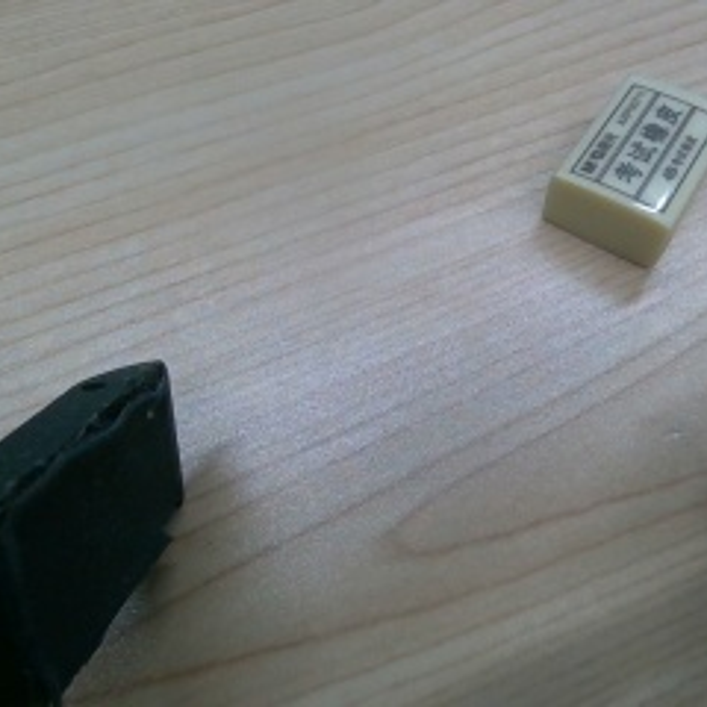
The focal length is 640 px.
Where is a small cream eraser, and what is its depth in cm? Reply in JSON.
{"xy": [631, 172], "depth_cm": 11.2}
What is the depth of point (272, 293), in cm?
11.6
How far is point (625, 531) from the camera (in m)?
0.097
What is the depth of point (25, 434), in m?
0.067
